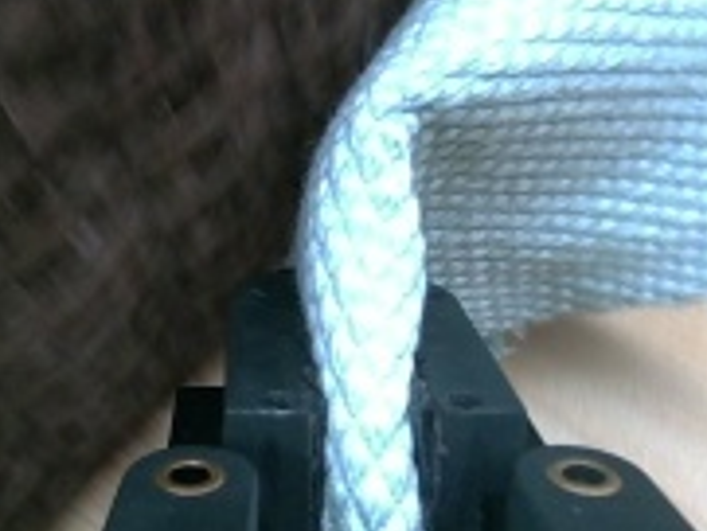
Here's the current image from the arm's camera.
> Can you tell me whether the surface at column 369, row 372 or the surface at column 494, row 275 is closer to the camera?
Comparing how far the surface at column 369, row 372 and the surface at column 494, row 275 are from the camera, the nearer is the surface at column 369, row 372.
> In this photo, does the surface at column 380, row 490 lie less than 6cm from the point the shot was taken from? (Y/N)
N
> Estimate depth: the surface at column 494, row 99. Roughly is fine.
The surface at column 494, row 99 has a depth from the camera of 9cm.
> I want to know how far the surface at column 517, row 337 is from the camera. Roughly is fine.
The depth of the surface at column 517, row 337 is 15cm.
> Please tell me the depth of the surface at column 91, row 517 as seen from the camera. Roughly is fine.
The range from the camera to the surface at column 91, row 517 is 13cm.
